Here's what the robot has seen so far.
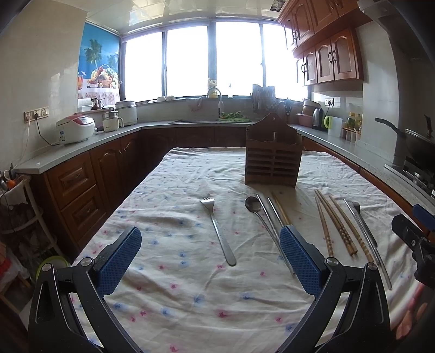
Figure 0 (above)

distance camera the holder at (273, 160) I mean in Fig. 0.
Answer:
~39.0 cm
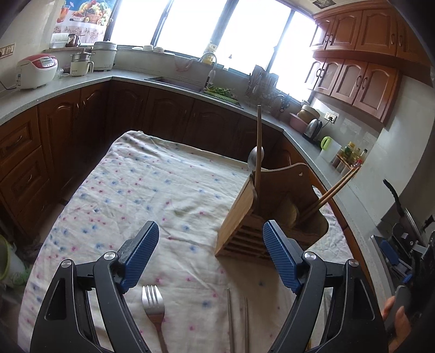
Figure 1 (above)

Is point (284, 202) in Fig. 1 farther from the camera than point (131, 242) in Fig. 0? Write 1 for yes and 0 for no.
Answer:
1
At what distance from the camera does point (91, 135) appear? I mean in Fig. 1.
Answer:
~103.0 cm
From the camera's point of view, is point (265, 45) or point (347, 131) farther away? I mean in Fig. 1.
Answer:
point (265, 45)
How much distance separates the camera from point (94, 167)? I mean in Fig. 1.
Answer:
~117.8 cm
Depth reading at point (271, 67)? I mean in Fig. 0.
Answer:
~172.3 cm
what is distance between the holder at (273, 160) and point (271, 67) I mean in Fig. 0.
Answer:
~203.7 cm
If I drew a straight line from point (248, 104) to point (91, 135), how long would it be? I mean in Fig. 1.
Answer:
~140.6 cm
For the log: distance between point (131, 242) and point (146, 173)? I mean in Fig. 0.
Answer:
~169.0 cm
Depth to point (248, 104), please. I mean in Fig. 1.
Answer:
~146.6 cm
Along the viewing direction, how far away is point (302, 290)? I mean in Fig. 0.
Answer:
~15.0 cm
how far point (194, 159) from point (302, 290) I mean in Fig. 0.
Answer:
~54.2 cm
